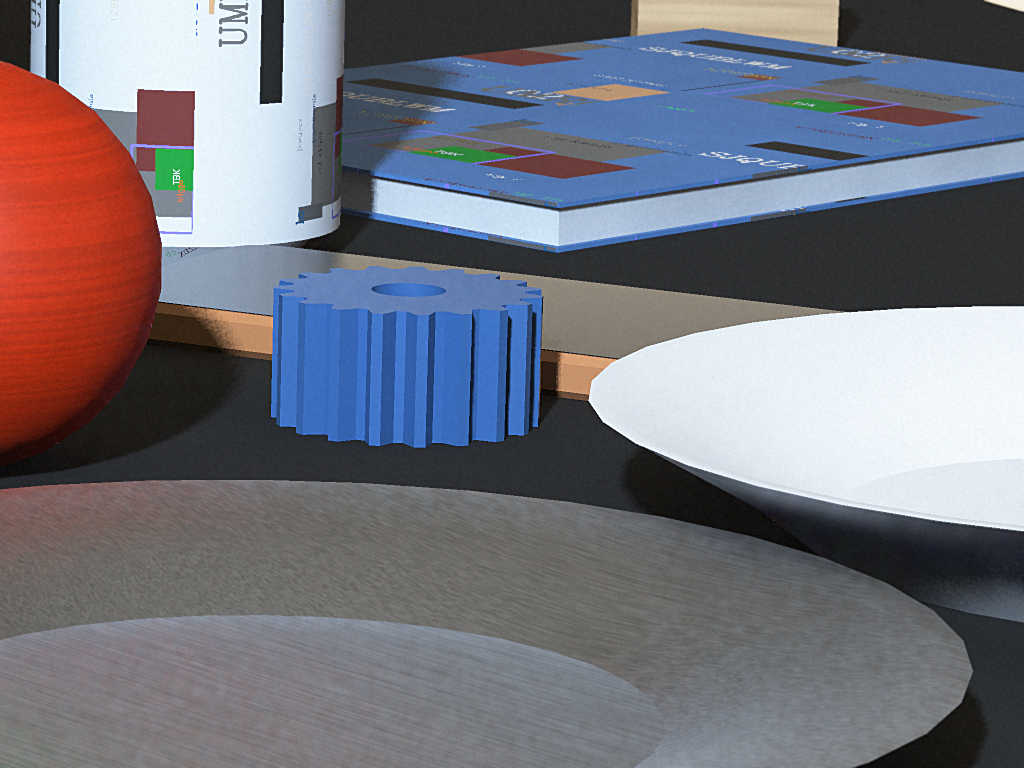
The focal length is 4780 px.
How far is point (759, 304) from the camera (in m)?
0.895
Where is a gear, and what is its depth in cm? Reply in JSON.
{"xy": [406, 356], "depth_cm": 80.1}
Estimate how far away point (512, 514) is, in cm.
69.5
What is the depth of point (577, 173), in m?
1.029
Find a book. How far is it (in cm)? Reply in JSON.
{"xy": [664, 135], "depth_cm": 108.7}
